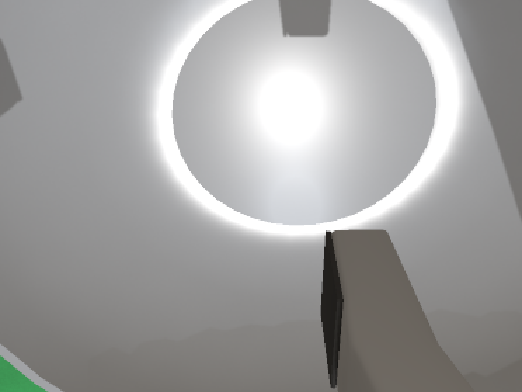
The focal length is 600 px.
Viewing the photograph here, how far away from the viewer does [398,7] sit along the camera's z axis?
14.4 centimetres

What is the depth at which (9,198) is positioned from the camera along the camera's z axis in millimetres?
147

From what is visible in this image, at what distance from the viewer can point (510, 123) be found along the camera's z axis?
158 millimetres

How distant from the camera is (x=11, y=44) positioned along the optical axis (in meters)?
0.127

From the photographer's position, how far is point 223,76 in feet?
0.505

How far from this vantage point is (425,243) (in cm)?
18.0

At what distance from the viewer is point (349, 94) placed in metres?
0.157

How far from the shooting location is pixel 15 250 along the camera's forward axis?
15.1 centimetres

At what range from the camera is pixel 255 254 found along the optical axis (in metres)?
0.186
